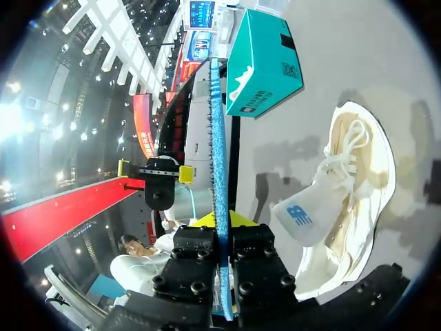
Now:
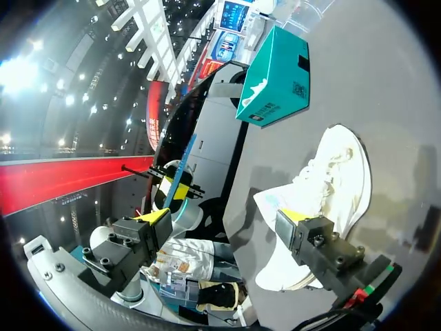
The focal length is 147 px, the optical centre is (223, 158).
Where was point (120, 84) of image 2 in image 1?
[104, 105]
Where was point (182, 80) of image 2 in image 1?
[165, 87]
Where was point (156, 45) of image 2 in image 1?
[131, 59]
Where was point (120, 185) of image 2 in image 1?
[127, 204]
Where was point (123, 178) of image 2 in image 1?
[128, 197]
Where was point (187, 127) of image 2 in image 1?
[178, 133]
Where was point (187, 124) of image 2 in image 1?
[178, 130]
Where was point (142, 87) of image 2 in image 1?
[126, 104]
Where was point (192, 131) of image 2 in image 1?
[185, 136]
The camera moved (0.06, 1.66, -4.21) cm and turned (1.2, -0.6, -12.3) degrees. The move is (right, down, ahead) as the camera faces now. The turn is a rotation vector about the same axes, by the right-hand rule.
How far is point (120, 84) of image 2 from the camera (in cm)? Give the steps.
Same point in image 1: (104, 105)
Lens distortion: too large to triangulate
Depth by eye ≈ 399.8 cm
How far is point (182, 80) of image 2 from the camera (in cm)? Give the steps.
Same point in image 1: (165, 87)
Lens distortion: too large to triangulate
Depth by eye ≈ 600.1 cm
